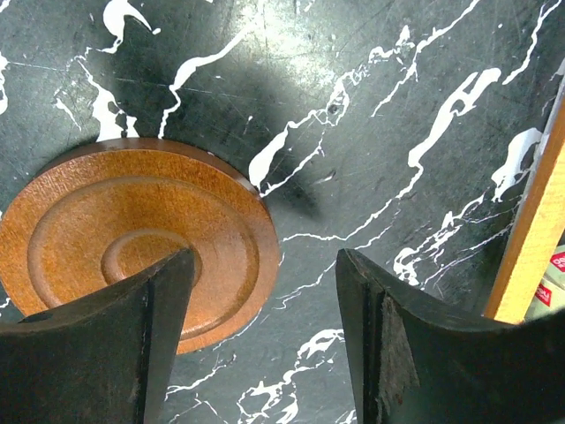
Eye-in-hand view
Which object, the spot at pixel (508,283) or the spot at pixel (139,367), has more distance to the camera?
The spot at pixel (508,283).
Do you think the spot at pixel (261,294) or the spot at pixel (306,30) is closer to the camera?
The spot at pixel (306,30).
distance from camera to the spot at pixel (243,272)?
About 159 mm.
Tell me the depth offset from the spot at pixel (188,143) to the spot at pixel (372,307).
About -37 mm.
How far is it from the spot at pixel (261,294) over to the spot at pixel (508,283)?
About 133 mm.
